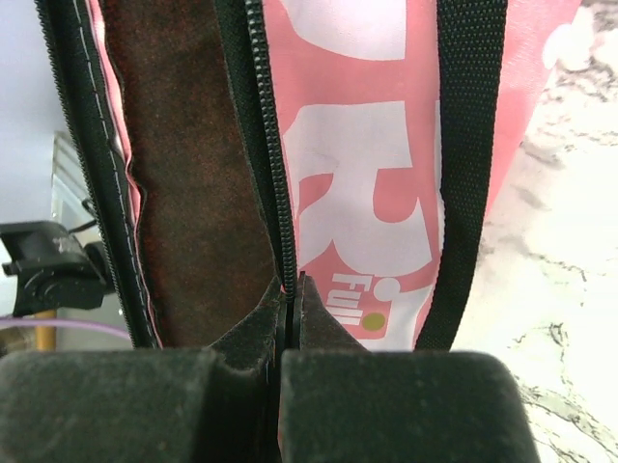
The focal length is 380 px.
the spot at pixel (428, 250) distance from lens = 20 cm.
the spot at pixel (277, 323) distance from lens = 9 cm.
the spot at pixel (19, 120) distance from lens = 54 cm.
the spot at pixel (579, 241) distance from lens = 20 cm.
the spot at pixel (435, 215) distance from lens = 20 cm.
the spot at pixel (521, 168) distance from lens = 21 cm.
